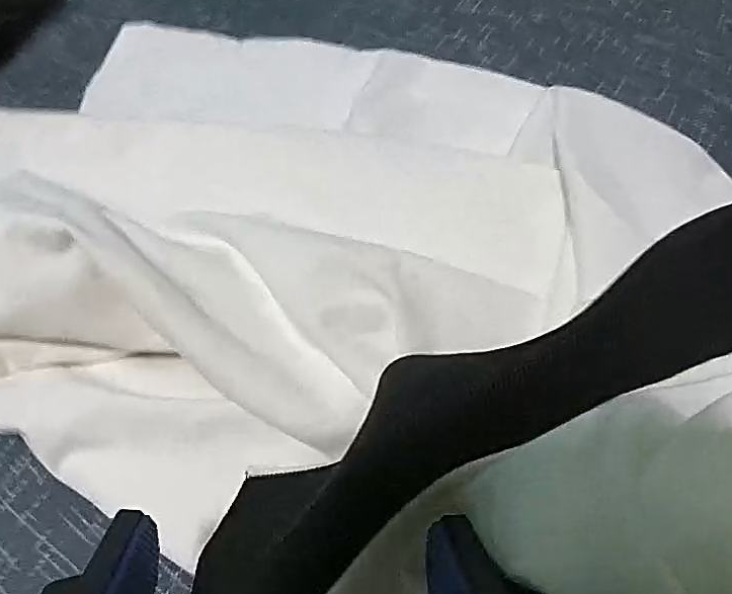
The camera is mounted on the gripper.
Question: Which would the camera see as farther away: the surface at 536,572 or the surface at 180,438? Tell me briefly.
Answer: The surface at 180,438, I'd say.

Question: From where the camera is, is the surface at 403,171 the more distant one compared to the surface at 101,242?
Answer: Yes.

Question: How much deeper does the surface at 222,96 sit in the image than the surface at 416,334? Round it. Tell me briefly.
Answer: By about 4 in.

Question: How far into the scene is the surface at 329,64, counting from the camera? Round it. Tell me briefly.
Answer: About 10 in from the camera.

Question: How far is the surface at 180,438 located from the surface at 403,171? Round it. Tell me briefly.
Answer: My estimate is 4 in.

